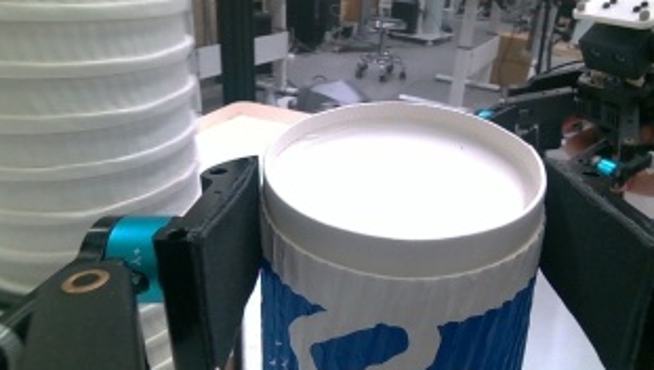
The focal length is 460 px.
Question: Say which is more distant from the camera: the point at (230,80) or the point at (419,95).
Answer: point at (419,95)

Question: What is the distance between the camera and the point at (72,19)? In centimeters, please.
Answer: 12.0

Question: What's the z-distance of the point at (154,68) from the camera? In centimeters, please.
Answer: 13.9

Question: Say which is more distant from the camera: the point at (360,72) or the point at (36,276).
Answer: point at (360,72)

Question: How far is the point at (619,24) from me, looking through this camera? In centimeters, please.
Answer: 26.9

Question: Tell me the distance between the point at (419,95) and the point at (36,276). In centimeters, please.
Answer: 305.3

